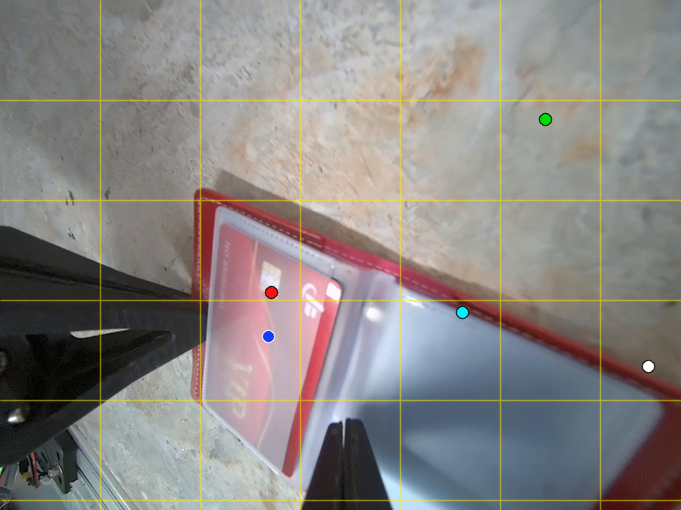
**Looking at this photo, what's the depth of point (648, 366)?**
6.3 centimeters

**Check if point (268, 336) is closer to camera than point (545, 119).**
No

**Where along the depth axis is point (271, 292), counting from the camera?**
10.7 centimeters

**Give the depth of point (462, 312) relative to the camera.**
7.9 centimeters

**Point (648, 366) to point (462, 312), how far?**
4.1 centimeters

